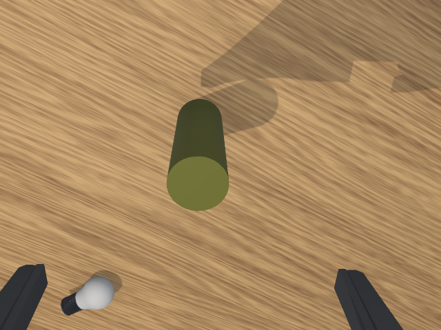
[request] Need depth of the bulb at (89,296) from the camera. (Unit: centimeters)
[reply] Somewhere near 24.3 centimeters.
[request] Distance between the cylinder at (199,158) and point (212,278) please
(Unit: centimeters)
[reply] approx 13.8 centimeters
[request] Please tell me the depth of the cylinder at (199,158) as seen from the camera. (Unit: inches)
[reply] I'd estimate 5.8 inches.
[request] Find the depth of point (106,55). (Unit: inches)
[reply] 7.8 inches.
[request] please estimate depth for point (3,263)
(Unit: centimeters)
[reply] Point (3,263) sits about 25.2 centimeters away.
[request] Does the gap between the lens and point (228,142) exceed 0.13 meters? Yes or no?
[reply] Yes
